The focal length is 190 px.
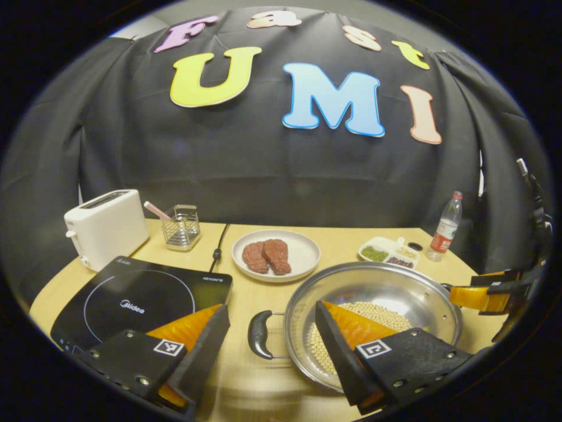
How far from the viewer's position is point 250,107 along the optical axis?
1.713ft

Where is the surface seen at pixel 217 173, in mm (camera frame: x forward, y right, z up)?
(608, -218, 147)

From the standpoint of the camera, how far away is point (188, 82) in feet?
1.488

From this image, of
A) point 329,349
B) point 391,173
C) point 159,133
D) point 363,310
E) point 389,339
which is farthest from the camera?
point 391,173

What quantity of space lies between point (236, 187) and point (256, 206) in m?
0.105

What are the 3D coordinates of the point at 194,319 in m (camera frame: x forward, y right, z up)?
(0.101, -0.060, -0.086)

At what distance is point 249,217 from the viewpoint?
677 millimetres

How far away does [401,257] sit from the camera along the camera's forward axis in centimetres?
41.2

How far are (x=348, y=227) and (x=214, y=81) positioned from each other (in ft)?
2.594

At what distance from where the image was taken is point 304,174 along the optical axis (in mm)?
623

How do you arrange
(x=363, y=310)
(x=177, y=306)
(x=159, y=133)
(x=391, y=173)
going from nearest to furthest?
1. (x=177, y=306)
2. (x=363, y=310)
3. (x=159, y=133)
4. (x=391, y=173)

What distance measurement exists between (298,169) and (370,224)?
0.382 meters

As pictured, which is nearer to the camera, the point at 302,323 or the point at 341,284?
the point at 302,323

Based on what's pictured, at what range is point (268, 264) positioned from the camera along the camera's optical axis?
1.371ft

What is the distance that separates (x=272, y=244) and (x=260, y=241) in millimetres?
45

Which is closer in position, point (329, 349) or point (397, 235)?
point (329, 349)

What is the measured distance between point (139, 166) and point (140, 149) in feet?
0.256

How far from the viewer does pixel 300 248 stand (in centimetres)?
48.6

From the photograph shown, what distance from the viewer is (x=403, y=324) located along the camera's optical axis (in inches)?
8.48

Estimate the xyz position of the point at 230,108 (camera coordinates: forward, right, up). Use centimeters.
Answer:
(51.7, -16.2, 38.4)

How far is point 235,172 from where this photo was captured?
61.1 cm

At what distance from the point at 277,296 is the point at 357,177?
52.5cm

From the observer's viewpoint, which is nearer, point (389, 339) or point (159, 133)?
point (389, 339)
